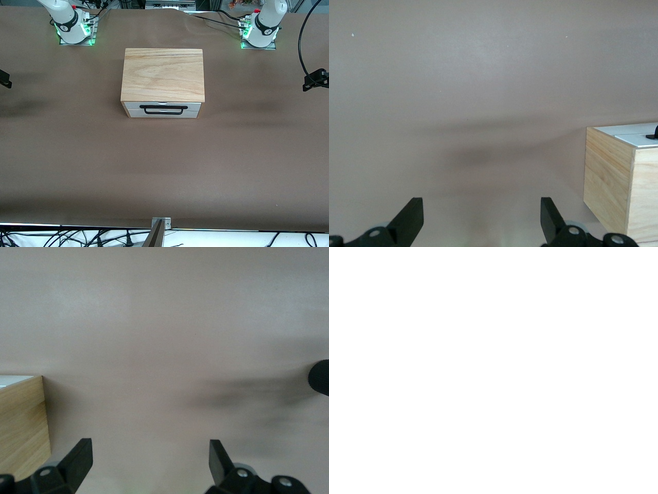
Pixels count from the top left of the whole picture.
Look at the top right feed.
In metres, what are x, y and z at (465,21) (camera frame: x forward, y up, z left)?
(0.522, 0.274, 0.078)

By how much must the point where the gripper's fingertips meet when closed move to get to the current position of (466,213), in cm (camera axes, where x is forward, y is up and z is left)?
(49.1, -22.8, 8.4)

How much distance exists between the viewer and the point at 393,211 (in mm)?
641

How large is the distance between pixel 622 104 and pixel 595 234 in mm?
461

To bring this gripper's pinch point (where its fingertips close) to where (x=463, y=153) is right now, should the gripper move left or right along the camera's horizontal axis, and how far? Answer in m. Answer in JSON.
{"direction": "left", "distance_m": 0.086}

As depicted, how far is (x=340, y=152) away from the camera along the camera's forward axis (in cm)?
58.7

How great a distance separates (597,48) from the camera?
0.552 meters

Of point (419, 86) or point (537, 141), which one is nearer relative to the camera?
point (419, 86)

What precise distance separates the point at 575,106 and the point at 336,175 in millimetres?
752

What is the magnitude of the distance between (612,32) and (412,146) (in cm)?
65.5

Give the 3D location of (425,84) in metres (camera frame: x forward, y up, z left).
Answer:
(0.554, 0.115, 0.193)

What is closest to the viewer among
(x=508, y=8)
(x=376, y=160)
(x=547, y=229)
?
(x=547, y=229)

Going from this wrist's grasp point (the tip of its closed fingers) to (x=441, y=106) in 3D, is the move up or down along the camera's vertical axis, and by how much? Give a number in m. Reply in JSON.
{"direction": "up", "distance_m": 0.117}

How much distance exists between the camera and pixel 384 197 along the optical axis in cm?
62.8

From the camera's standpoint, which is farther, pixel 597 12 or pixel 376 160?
pixel 376 160

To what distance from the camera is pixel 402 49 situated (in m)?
0.530

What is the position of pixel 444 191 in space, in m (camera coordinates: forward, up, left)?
(0.632, -0.208, 0.161)

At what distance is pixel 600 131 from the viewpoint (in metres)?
0.551

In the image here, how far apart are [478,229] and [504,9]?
679mm

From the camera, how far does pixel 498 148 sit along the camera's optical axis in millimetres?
607

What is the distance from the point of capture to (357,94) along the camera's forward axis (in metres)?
0.551

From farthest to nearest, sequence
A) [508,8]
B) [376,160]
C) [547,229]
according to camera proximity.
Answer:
[376,160] → [508,8] → [547,229]

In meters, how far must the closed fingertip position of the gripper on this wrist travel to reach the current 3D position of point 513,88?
0.442

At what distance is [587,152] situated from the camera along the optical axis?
0.613 metres

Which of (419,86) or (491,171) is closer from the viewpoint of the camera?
(419,86)

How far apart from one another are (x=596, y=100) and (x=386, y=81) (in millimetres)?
602

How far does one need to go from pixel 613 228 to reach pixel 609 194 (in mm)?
82
